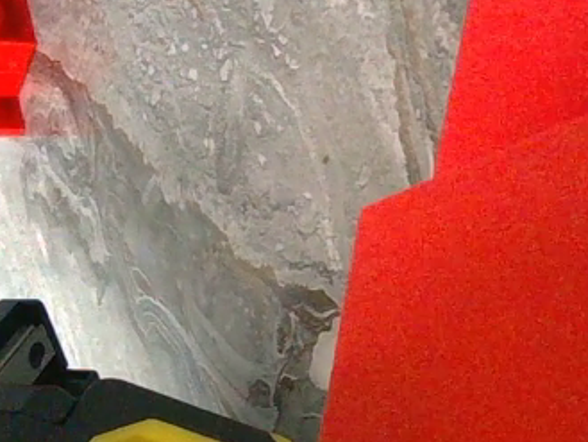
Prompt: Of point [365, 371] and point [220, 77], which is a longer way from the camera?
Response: point [220, 77]

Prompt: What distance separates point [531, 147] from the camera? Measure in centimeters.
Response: ~7 centimetres

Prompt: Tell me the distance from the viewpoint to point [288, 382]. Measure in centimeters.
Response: ~15 centimetres

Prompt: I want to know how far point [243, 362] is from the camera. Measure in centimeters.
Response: ~16 centimetres

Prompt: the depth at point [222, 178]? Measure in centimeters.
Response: ~17 centimetres

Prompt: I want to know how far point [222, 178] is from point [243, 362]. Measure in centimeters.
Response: ~4 centimetres

